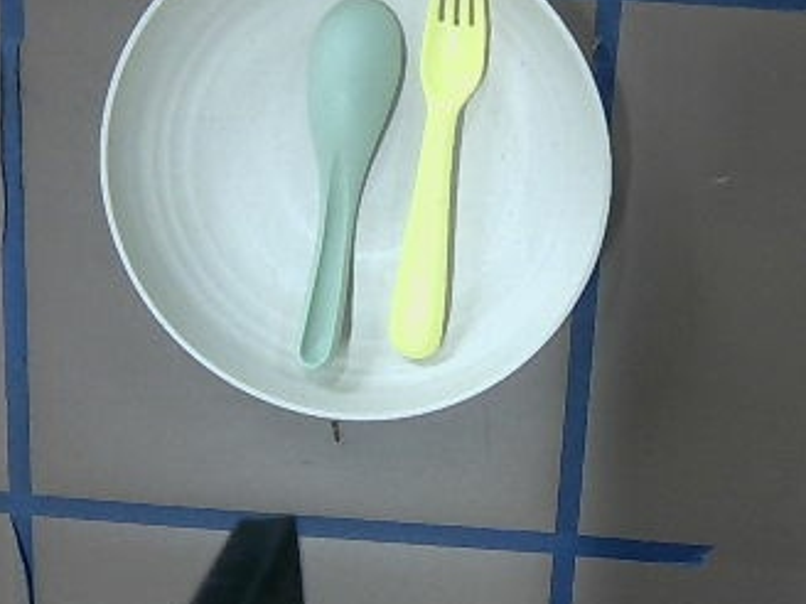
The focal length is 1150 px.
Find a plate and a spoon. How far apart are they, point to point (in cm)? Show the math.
Plate: pixel (205, 143), depth ≈ 45.6 cm
Spoon: pixel (357, 45), depth ≈ 44.3 cm
Difference in the image plane ≈ 7.3 cm
Depth difference = 45.6 - 44.3 = 1.3 cm
Distance = √(difference in the image plane² + depth difference²) = √(7.3² + 1.3²) = 7.4 cm
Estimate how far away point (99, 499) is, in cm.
49.6
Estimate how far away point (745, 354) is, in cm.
47.5
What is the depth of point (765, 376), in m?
0.48
